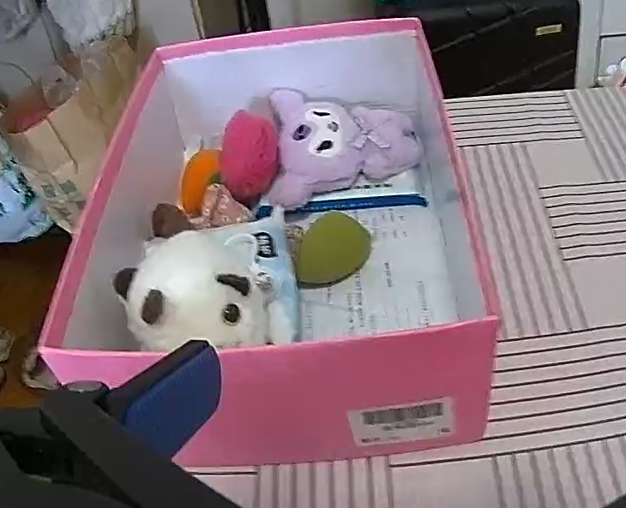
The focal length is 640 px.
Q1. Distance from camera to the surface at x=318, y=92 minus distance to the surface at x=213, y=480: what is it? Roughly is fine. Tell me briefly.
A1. It's 0.16 m farther away.

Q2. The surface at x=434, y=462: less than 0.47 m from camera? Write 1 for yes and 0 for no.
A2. 1

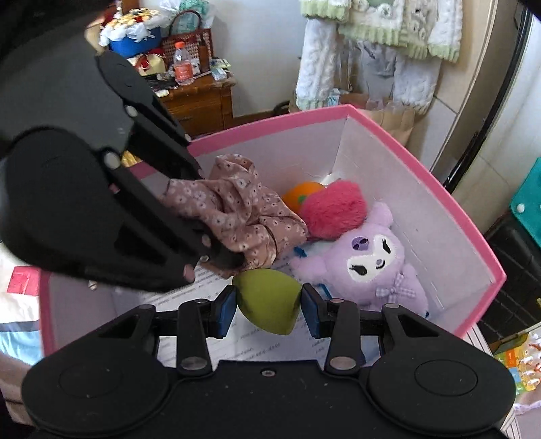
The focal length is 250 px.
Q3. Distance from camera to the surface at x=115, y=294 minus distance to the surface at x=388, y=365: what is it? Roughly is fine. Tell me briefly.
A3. It's 0.16 m farther away.

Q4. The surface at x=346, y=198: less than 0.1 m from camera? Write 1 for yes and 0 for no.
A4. 0

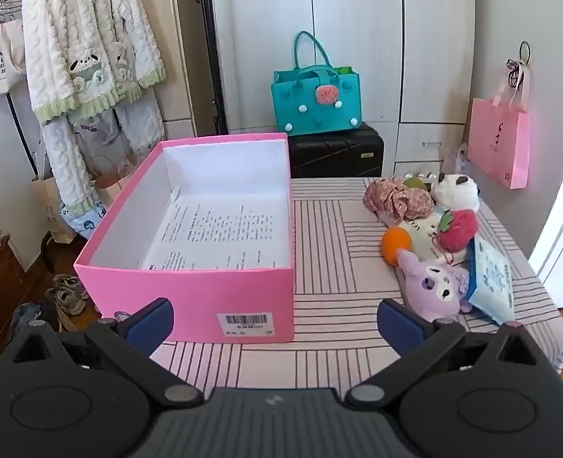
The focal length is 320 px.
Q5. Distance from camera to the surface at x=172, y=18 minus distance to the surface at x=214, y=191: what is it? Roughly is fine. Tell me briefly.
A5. It's 0.48 m farther away.

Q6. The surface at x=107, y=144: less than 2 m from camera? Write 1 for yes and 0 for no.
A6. 1

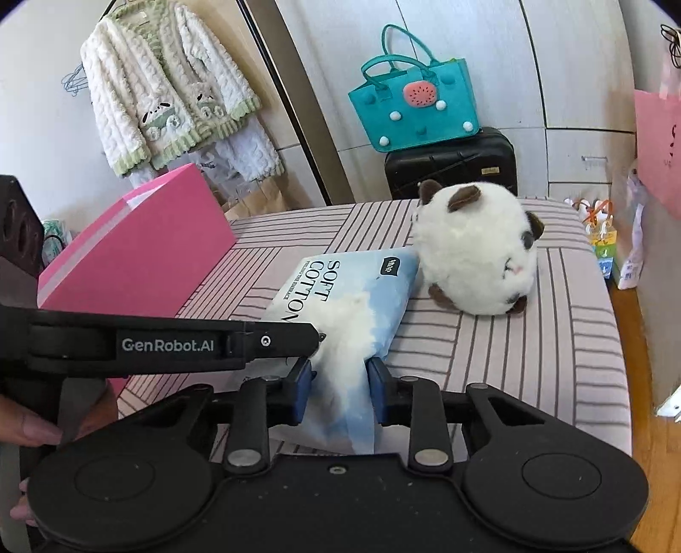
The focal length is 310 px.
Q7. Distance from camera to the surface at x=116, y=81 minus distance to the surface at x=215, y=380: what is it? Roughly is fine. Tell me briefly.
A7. It's 0.40 m farther away.

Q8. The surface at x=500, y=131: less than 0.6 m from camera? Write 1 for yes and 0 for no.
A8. 0

